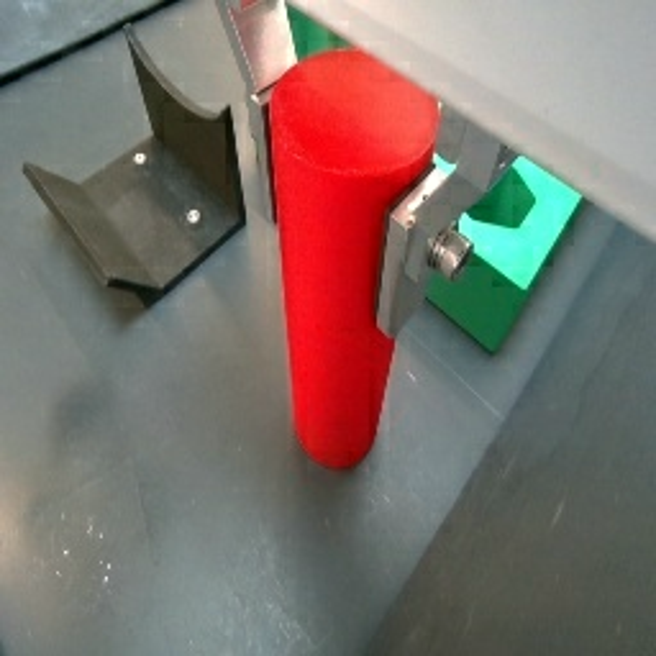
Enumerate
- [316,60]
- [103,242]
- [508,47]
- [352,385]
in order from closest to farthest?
1. [508,47]
2. [316,60]
3. [352,385]
4. [103,242]

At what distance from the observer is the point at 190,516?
21.2 cm

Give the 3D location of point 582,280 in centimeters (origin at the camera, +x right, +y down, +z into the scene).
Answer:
(18.7, -2.5, 28.3)

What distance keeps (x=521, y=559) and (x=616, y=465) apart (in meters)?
0.051

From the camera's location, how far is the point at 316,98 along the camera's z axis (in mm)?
124

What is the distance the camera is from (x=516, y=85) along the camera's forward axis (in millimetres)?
65

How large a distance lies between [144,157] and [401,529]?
0.950 ft

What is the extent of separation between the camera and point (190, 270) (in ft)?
0.939

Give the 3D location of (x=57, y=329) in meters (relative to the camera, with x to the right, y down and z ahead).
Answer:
(-0.176, 0.001, 0.266)

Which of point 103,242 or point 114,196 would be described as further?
point 114,196

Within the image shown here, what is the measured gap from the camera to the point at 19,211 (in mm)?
316

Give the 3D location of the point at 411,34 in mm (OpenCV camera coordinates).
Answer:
(17, -42, 75)

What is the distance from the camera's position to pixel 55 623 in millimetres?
190

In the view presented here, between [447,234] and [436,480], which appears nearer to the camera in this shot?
[447,234]

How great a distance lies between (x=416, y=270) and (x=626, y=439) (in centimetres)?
12.8

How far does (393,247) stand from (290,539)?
0.140 m

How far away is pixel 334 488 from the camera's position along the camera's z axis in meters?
0.218

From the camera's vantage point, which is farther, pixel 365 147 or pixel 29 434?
pixel 29 434

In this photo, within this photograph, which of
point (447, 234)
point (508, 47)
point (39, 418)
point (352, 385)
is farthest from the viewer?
point (39, 418)

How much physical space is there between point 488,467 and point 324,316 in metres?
0.122

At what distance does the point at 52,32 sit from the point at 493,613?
1.754ft

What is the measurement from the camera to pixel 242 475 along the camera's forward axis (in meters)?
0.222

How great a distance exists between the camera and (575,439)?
0.614 feet
